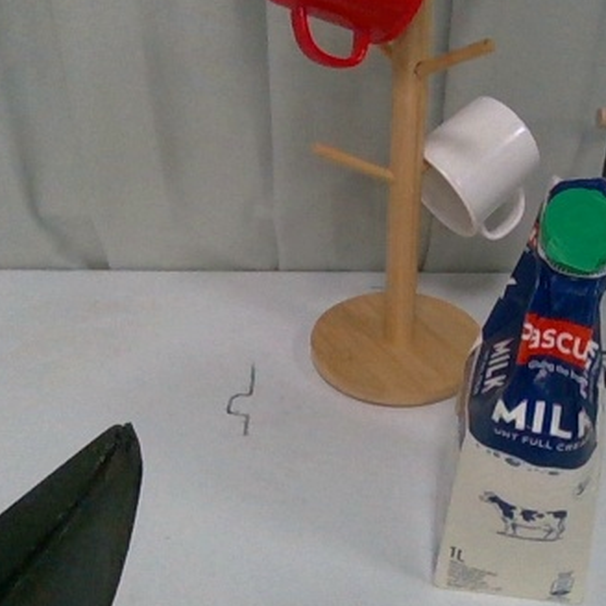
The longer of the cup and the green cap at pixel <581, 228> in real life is the cup.
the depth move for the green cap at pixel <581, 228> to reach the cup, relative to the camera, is farther
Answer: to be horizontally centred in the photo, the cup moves left.
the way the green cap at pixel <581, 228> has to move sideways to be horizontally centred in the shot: left.
